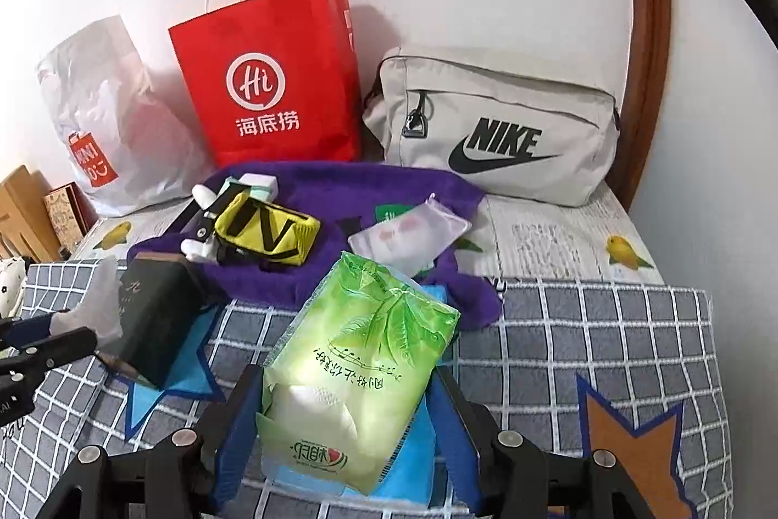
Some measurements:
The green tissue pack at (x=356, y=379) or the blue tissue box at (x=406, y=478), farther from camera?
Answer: the blue tissue box
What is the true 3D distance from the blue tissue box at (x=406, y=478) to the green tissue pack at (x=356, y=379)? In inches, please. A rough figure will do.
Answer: 4 in
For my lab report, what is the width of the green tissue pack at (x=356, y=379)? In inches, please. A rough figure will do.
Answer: 2 in
